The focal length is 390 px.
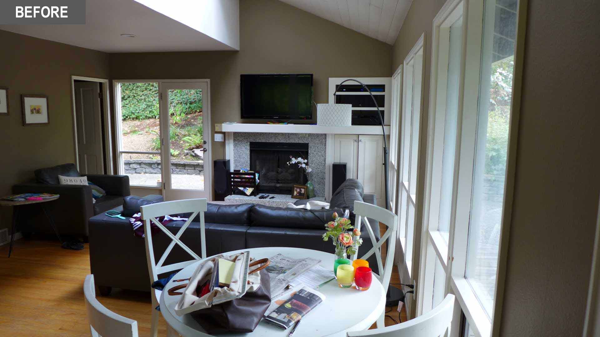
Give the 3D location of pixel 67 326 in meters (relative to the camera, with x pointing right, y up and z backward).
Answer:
(-1.62, -1.11, -2.75)

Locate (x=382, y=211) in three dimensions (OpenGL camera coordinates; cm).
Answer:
(47, -24, -226)

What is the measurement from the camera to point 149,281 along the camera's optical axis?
3043mm

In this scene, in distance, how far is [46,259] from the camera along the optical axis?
4.05 meters

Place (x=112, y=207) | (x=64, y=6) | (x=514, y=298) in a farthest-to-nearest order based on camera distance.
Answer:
(x=112, y=207), (x=64, y=6), (x=514, y=298)

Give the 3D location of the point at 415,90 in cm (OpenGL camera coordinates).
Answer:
(99, 66, -337)

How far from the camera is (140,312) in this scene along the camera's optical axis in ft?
9.77

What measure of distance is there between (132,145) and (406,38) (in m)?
4.83

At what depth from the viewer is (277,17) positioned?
5.92 m

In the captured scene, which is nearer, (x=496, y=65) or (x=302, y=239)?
(x=496, y=65)

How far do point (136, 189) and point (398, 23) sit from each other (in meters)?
4.89

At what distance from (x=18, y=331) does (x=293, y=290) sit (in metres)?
2.23

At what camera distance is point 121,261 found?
3059mm

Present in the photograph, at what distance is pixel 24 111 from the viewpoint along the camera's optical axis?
4.78 metres

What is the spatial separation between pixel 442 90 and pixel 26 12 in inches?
157

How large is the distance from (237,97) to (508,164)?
5503 mm

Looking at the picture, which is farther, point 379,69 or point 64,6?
point 379,69

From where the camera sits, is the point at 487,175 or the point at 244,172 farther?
the point at 244,172

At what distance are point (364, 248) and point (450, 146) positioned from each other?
0.99 metres

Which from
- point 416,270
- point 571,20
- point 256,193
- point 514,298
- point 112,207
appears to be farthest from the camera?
point 256,193

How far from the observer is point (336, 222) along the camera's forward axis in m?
1.82

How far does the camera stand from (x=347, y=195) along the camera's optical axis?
332 cm

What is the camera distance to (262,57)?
6012 millimetres
